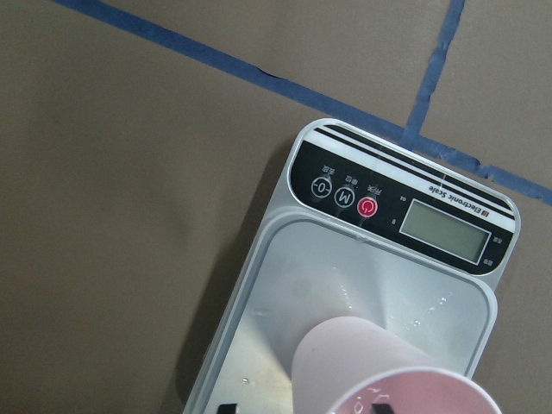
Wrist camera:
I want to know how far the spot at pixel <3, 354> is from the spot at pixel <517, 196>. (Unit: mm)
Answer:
329
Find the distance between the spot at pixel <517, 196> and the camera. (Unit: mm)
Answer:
258
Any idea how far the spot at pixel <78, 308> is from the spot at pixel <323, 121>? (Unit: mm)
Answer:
180
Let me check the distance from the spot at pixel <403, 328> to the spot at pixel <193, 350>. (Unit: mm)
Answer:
125
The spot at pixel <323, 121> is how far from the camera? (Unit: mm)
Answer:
225
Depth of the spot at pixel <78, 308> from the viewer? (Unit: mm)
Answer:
237
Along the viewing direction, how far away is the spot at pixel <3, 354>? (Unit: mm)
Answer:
234
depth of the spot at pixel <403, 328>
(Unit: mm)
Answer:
225
